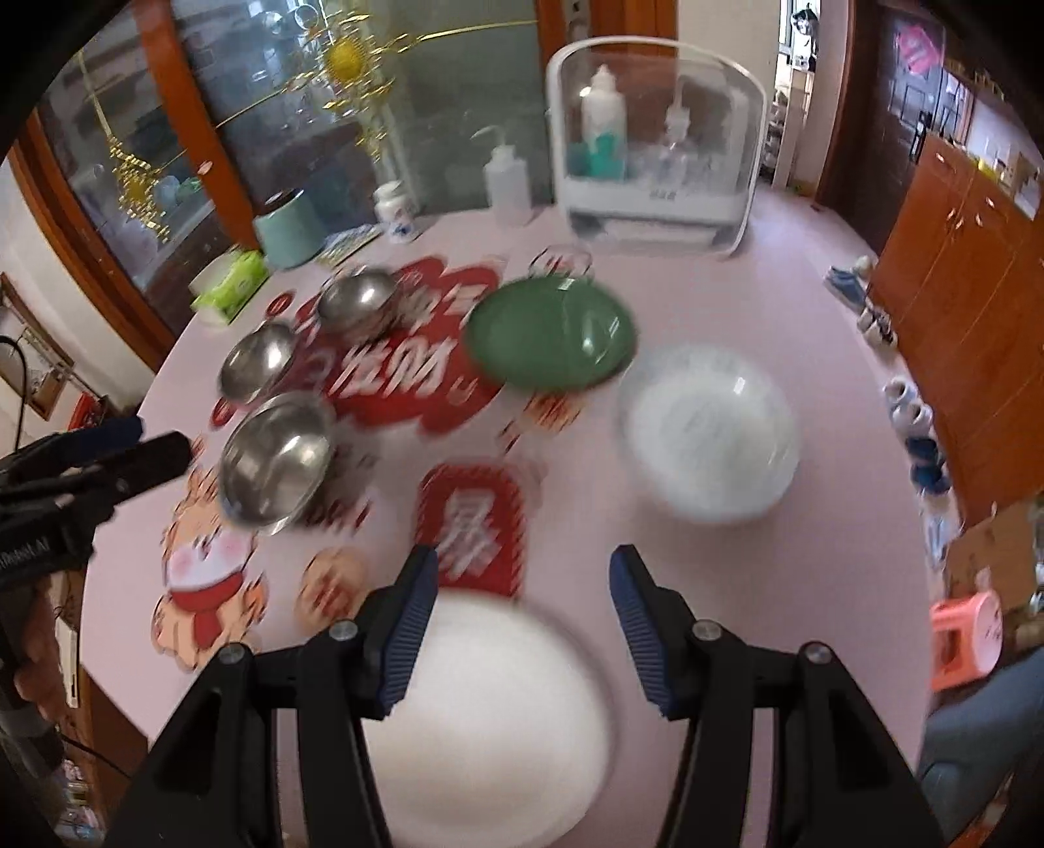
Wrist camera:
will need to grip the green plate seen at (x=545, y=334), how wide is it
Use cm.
approximately 18.0 centimeters

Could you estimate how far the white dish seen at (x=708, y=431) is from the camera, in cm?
approximately 33.6 centimeters

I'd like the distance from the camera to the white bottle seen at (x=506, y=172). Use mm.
approximately 463 millimeters

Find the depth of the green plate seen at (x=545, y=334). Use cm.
approximately 41.4 centimeters

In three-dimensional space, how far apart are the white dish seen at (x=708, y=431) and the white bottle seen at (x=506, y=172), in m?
approximately 0.438 meters

